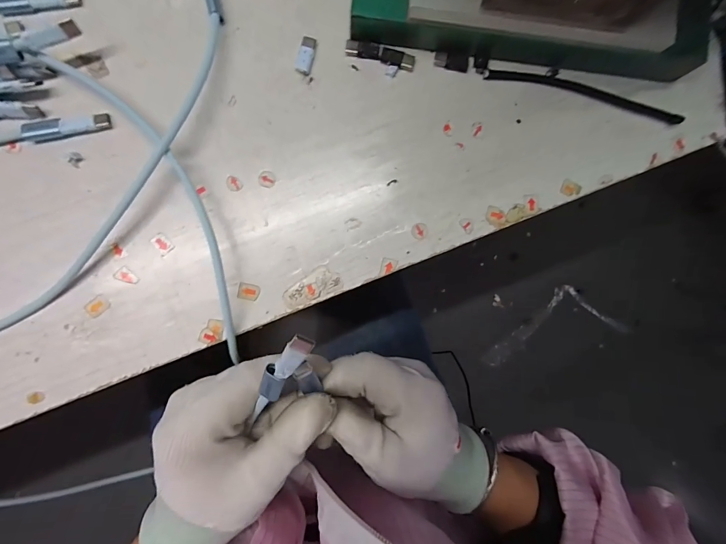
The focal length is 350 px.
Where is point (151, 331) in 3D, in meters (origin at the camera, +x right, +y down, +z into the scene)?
(-0.121, 0.034, 0.197)

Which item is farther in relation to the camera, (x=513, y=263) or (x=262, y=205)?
(x=513, y=263)

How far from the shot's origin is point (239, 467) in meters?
0.159

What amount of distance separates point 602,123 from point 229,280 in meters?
0.246

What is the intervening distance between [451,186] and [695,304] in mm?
1390

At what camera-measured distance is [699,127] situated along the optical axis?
21.5 centimetres

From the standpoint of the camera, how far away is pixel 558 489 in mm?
223

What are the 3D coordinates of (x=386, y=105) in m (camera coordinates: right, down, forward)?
(0.014, -0.099, 0.205)

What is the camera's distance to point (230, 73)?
199mm

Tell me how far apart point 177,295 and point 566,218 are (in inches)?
45.24

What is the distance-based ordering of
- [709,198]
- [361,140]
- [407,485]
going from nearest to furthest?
[407,485] < [361,140] < [709,198]

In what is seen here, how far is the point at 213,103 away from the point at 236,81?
0.019 metres

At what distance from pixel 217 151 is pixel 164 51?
6.4 centimetres

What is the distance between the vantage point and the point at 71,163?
0.192 m

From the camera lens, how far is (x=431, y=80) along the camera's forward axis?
0.675 ft

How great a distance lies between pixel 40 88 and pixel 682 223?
1405 mm

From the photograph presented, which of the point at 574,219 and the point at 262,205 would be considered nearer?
the point at 262,205

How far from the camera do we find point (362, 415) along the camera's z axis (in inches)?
7.24

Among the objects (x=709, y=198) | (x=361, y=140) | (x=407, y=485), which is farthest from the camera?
(x=709, y=198)

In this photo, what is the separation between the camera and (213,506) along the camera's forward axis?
15.8 centimetres

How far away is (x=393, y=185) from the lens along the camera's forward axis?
0.205m

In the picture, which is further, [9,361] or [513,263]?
[513,263]

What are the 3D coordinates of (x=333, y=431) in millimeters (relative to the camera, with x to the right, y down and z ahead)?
(-15, 81, 176)
